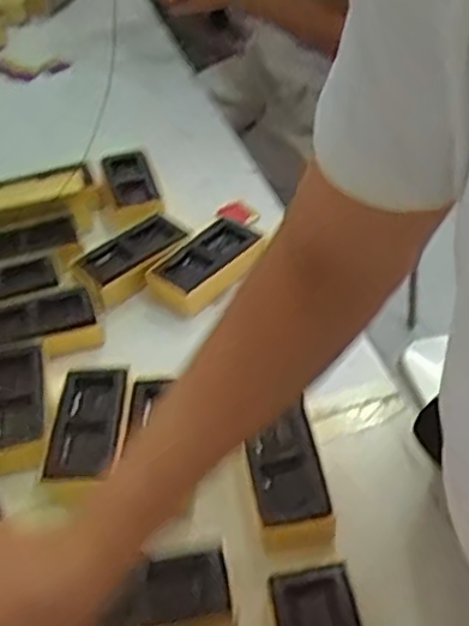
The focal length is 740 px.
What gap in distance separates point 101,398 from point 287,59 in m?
0.79

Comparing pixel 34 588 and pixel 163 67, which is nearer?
pixel 34 588

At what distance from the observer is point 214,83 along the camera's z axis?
1220 mm

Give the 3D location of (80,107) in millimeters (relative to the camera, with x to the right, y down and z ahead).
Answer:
(-236, -316, 1162)

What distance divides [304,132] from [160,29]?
0.27m

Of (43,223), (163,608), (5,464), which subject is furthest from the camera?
(43,223)

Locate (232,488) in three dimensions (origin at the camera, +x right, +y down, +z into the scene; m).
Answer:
(-0.002, 0.122, 0.509)

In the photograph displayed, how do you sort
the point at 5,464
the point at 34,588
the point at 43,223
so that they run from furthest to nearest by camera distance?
the point at 43,223 > the point at 5,464 > the point at 34,588

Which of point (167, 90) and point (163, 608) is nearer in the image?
point (163, 608)

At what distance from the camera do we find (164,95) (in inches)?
44.57

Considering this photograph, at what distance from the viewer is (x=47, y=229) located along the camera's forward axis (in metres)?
0.77

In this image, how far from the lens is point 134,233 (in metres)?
0.76

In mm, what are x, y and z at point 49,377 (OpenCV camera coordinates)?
(-163, 57, 655)

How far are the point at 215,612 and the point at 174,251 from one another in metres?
0.36

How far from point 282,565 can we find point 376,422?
0.14 metres

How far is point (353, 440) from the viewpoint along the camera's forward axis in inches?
23.12

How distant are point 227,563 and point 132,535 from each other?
5.47 inches

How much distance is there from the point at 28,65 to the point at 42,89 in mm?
90

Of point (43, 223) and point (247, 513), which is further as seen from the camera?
point (43, 223)

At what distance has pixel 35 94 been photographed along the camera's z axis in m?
1.09

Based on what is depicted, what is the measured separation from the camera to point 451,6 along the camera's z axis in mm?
262

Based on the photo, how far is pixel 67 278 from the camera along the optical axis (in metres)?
0.72

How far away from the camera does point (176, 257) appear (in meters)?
0.73
